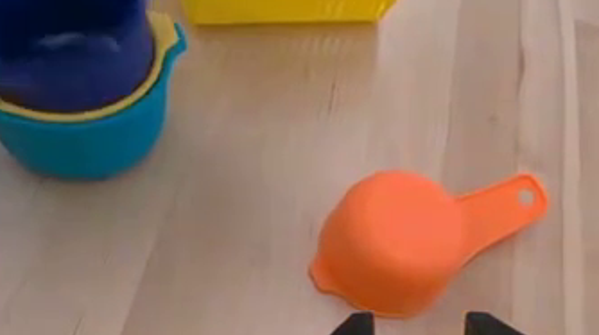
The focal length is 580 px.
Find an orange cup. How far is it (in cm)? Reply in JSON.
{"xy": [402, 246], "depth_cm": 27.2}
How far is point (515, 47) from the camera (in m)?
0.415
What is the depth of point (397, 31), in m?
0.389
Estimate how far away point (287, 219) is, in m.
0.306
